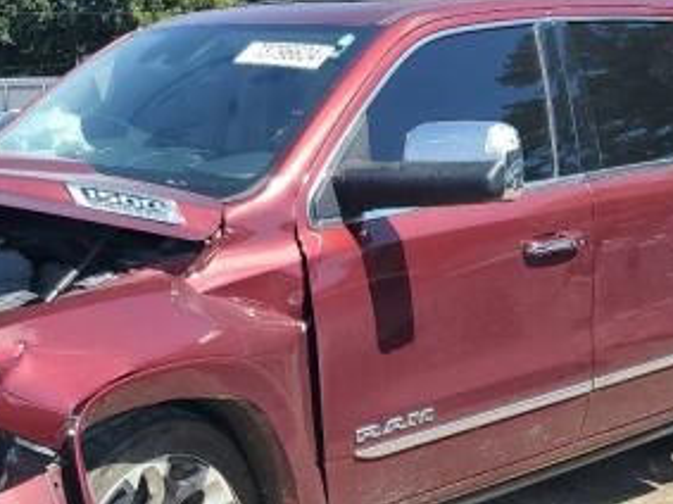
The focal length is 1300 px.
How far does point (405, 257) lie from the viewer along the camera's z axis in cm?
374

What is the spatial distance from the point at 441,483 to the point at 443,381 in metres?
0.35

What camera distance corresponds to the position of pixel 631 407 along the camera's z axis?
461cm

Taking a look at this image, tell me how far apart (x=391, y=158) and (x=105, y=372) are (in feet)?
4.16

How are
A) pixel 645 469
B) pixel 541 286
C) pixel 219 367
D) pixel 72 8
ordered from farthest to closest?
pixel 72 8
pixel 645 469
pixel 541 286
pixel 219 367

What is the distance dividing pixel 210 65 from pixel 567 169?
1216mm

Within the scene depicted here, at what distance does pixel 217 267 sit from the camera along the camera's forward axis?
133 inches

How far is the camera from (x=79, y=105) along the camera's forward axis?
455 cm

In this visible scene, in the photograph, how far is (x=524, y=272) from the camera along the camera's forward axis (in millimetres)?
4081

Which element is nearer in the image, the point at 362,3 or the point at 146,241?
the point at 146,241

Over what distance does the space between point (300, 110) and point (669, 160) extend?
157 centimetres

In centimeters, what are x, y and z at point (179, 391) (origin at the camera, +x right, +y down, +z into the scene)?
(-39, 35, 322)

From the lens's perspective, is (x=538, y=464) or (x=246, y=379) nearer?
(x=246, y=379)

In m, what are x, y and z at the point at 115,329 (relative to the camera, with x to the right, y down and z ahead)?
(-0.53, 0.18, 3.09)

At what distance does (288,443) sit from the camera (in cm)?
349

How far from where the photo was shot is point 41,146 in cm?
436

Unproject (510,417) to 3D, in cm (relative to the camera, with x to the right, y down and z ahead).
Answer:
(55, 53, 413)

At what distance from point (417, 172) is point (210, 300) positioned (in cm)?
65

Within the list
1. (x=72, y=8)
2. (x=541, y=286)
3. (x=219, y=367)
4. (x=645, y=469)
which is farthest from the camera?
(x=72, y=8)

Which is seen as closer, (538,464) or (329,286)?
(329,286)

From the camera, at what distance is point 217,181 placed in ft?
12.2

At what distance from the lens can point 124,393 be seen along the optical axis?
3.07 m

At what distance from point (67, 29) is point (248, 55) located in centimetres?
6139
